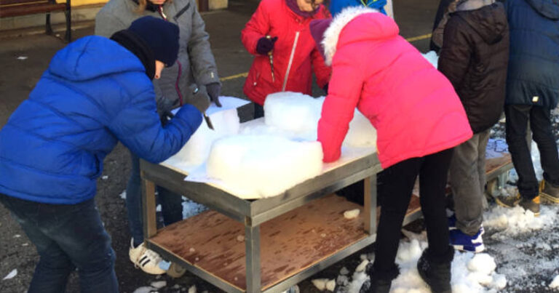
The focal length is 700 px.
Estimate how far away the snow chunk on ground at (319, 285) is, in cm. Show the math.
Endpoints: (311, 281), (329, 281)
Actual span: about 10.2 cm
Apparent span = 329 - 311 = 18 px
Distance = focal length * actual span / apparent span = 700 * 10.2 / 18 = 396.7 cm
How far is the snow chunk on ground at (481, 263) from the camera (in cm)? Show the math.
Endpoints: (467, 265), (496, 265)
Actual span: about 16.8 cm
Apparent span = 496 - 467 = 29 px
Distance = focal length * actual span / apparent span = 700 * 16.8 / 29 = 405.5 cm
